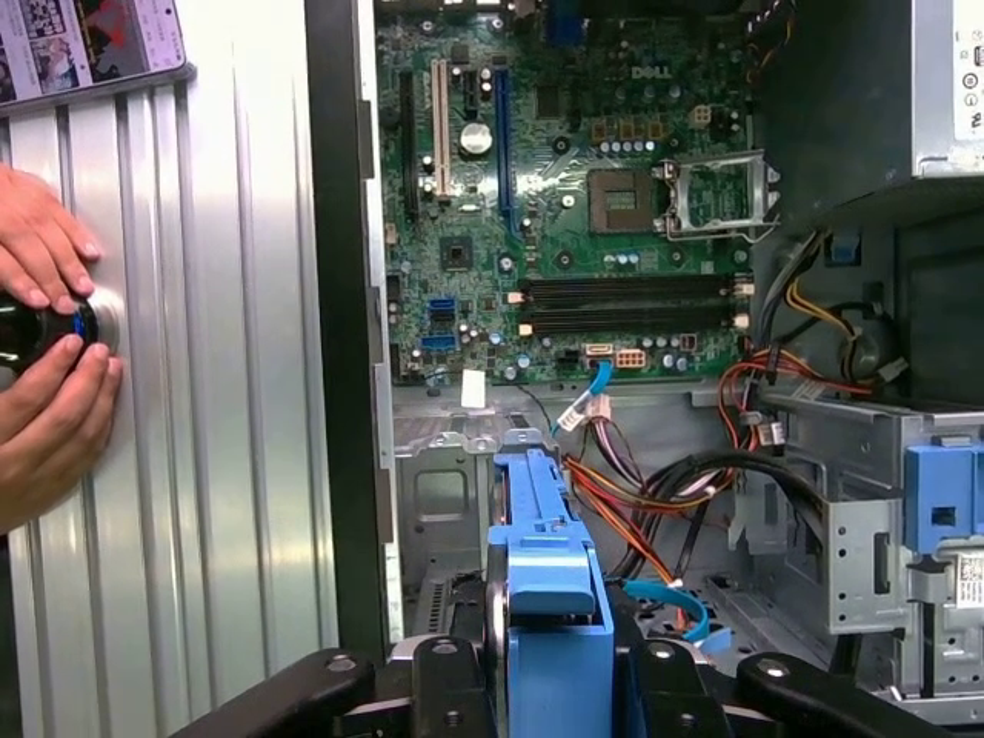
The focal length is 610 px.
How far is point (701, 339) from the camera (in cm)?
40.9
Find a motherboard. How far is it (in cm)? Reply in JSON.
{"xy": [534, 260], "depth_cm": 40.4}
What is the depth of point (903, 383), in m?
0.410
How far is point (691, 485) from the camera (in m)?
0.376
